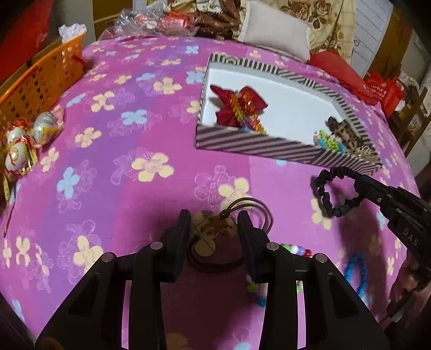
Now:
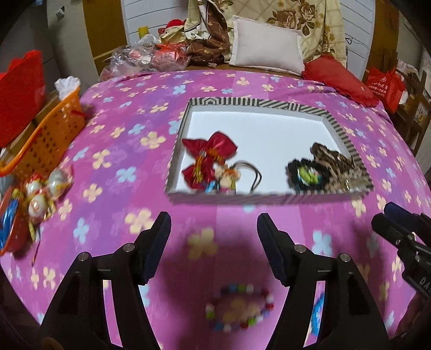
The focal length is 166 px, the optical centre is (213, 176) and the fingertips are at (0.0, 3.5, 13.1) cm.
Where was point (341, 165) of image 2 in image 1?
[354, 141]
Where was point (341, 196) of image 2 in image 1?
[359, 166]
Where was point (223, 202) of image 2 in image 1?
[256, 152]
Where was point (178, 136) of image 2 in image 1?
[205, 82]
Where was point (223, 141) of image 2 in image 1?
[253, 96]
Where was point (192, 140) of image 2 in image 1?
[220, 88]
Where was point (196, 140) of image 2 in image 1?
[224, 90]
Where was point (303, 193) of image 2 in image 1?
[334, 152]
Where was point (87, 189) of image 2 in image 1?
[80, 133]
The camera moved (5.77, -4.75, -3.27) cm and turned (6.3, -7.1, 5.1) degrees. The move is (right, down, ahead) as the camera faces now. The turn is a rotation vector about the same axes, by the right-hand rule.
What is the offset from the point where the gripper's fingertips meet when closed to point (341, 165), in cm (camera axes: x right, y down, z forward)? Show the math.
Same point in image 1: (354, 141)
Lens distortion: too large to triangulate
Depth ~ 22.8 cm
Right of the camera ~ 22.6 cm
Down from the camera ~ -1.9 cm
Offset = (right, down, depth) - fingertips = (22.6, -1.9, 22.8) - (0.0, 3.5, 13.1) = (22.6, -5.4, 9.7) cm
Is that point where the fingertips would close? no
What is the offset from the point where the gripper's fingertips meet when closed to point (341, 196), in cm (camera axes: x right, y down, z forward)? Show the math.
Same point in image 1: (359, 166)
Lens distortion: too large to triangulate
Depth ~ 19.1 cm
Right of the camera ~ 19.1 cm
Down from the camera ~ 3.1 cm
Offset = (right, down, depth) - fingertips = (19.1, 3.1, 19.1) - (0.0, 3.5, 13.1) = (19.1, -0.4, 6.0) cm
Is that point where the fingertips would close? no
